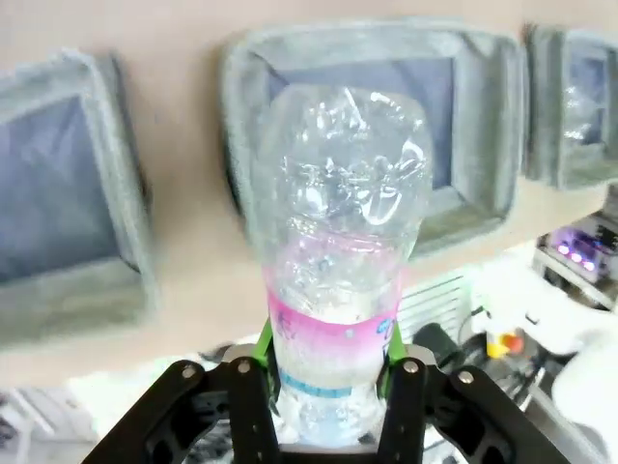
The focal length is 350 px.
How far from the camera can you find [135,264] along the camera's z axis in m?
0.31

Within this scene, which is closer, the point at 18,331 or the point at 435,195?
the point at 18,331

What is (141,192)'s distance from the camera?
272 mm

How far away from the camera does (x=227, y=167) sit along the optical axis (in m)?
0.31

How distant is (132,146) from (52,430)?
2245 mm

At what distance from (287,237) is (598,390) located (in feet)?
2.11

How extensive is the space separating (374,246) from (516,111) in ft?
1.04

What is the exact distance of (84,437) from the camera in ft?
5.16

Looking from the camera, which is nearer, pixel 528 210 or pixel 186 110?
pixel 186 110

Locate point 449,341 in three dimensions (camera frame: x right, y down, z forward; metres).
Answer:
(0.293, 0.225, 0.696)

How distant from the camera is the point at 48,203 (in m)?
0.26

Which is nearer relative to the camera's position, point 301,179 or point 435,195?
point 301,179

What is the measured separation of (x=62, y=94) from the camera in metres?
0.22

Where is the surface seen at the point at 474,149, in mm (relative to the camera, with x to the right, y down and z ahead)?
(187, -102, 371)

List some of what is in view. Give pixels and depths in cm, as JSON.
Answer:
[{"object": "bottle", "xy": [339, 222], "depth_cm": 8.9}]

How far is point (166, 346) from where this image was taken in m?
0.38

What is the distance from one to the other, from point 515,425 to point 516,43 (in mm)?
338

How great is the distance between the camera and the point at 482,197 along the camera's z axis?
38.6cm
